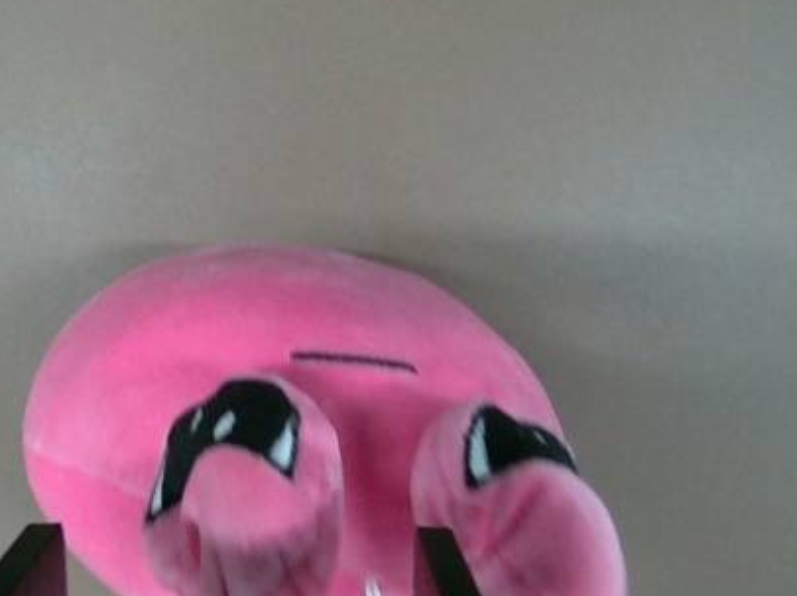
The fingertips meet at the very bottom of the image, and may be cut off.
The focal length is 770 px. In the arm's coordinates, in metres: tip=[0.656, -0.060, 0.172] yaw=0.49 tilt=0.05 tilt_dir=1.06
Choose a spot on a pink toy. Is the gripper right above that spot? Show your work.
Pink toy: pixel (250, 419)
Going straight down, the gripper lands at: (237, 583)
Offset right in the picture ≈ 0.004 m
Offset up in the picture ≈ 0.033 m
Picture right, in the arm's axes = (cos(yaw), sin(yaw)) = (cos(0.49), sin(0.49)) = (0.882, 0.471)
Picture up, in the arm's axes = (-sin(yaw), cos(yaw)) = (-0.471, 0.882)
Move = offset right · picture right + offset up · picture up = 0.004 · (0.882, 0.471) + 0.033 · (-0.471, 0.882) = (-0.012, 0.031) m
Goal = tip + move = (0.656, -0.060) + (-0.012, 0.031) = (0.644, -0.029) m
Length of the move = √((-0.012)² + 0.031²) = 0.033 m
Lined up (within 0.02 m)? 0.033 ≥ 0.02, so no
